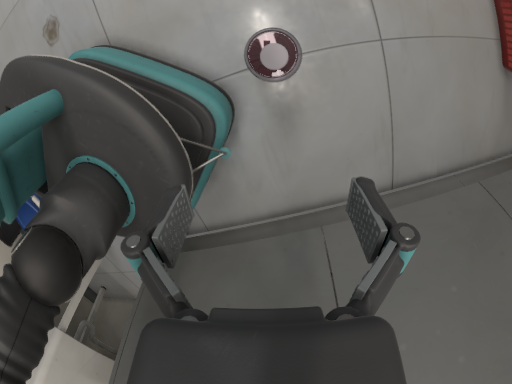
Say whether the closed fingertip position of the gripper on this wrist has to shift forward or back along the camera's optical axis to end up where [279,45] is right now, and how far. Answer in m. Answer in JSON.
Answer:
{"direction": "forward", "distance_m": 0.165}

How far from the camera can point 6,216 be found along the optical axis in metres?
0.267

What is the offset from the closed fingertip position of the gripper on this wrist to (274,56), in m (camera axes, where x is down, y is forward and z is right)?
(-0.211, 0.176, 0.021)

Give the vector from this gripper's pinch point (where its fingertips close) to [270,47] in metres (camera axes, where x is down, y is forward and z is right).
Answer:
(-0.222, 0.168, 0.014)

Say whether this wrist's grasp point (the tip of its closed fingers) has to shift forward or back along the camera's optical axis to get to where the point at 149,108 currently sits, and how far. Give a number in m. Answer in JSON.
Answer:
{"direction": "forward", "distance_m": 0.183}

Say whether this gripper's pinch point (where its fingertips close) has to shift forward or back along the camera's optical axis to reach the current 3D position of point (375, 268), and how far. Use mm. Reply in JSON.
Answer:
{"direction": "back", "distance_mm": 62}

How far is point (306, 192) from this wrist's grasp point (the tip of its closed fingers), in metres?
0.651

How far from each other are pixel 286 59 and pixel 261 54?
0.039m

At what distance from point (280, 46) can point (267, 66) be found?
0.038m

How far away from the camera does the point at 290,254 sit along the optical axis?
0.606m

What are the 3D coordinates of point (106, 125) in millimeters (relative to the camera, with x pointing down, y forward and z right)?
(-104, 301, -235)

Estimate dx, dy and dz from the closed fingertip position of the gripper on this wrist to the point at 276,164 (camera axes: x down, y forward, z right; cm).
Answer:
(-8.8, 57.3, 5.6)

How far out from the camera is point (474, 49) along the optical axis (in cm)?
40.0

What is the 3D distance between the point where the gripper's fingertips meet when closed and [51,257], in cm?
29.7

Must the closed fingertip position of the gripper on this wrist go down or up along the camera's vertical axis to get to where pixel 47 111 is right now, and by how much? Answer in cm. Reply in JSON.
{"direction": "up", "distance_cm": 12.8}

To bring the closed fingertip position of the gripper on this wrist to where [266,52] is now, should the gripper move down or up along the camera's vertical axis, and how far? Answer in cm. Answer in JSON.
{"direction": "up", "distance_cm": 21.6}

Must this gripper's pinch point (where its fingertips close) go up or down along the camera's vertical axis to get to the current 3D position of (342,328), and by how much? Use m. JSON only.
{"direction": "down", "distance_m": 0.031}

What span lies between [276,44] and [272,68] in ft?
0.130

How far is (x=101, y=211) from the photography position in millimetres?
311

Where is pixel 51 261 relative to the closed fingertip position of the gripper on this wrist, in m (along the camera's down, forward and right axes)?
(0.088, 0.072, -0.274)
